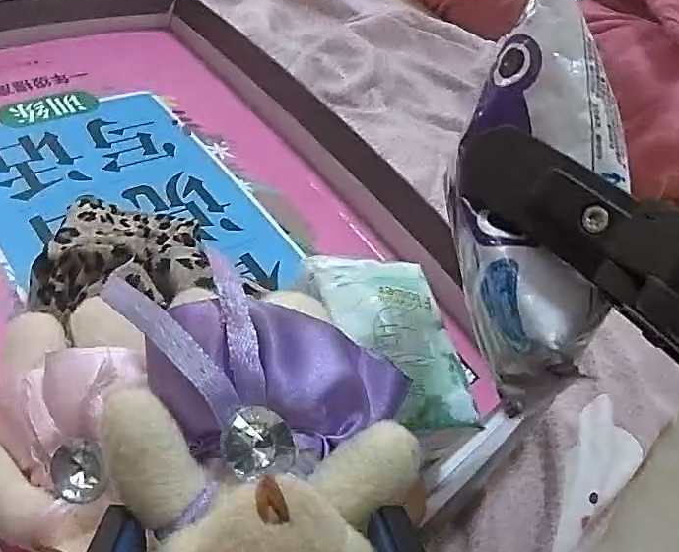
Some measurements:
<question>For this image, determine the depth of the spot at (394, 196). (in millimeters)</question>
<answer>283 mm.</answer>
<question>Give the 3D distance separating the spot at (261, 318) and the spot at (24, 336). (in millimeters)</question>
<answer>69 mm.</answer>
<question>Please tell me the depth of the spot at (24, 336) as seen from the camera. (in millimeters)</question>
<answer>145 mm.</answer>
